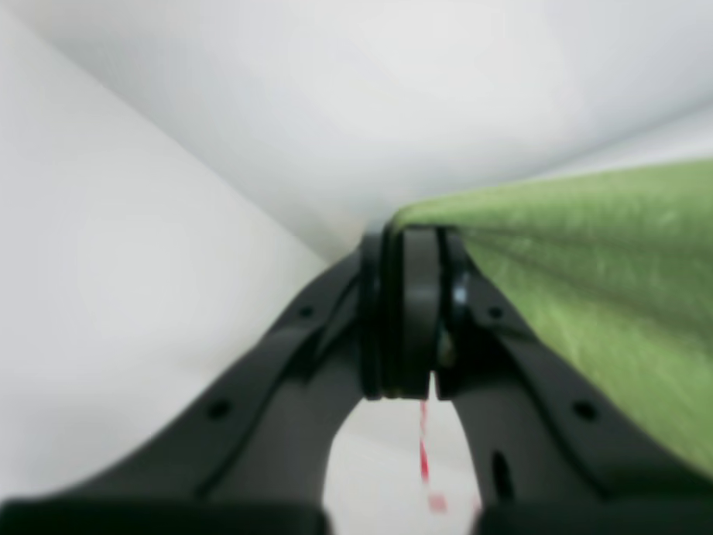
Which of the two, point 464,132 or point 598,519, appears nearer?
point 598,519

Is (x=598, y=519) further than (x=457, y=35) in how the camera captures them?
No

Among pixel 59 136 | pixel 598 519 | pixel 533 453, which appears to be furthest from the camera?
pixel 59 136

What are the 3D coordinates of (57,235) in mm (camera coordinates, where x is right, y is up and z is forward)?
(-306, 33, 474)

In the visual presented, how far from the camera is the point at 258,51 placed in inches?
17.10

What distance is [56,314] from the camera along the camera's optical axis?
1.497ft

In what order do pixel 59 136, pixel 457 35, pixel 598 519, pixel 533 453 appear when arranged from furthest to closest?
pixel 59 136 → pixel 457 35 → pixel 533 453 → pixel 598 519

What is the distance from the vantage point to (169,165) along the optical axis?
572 mm

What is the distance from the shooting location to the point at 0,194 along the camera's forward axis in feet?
1.48

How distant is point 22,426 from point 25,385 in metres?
0.04

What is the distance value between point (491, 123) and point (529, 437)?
415mm

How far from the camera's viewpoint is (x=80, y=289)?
47.5 cm

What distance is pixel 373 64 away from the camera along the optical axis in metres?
0.41

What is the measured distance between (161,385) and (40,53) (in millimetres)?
392

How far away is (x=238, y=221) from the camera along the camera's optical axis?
0.61 metres

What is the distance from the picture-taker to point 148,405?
1.615 ft

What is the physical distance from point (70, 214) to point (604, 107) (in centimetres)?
55.7

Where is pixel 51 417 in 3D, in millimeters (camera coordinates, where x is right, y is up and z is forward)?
(-287, -143, 433)

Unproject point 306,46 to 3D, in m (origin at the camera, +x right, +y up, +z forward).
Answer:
(-0.046, 0.213, 0.416)

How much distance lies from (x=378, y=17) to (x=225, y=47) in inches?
6.52

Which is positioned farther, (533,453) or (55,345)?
(55,345)

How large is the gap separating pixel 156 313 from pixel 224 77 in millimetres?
277

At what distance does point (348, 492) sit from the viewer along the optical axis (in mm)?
508
